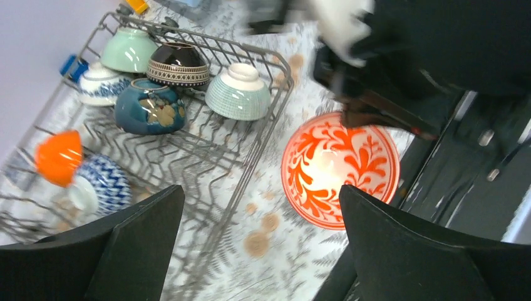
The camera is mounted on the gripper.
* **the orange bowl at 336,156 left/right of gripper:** right
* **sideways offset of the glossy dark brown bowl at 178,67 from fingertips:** left: 14.8 cm
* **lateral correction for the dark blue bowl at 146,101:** left
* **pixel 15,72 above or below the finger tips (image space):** above
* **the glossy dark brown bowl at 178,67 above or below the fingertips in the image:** above
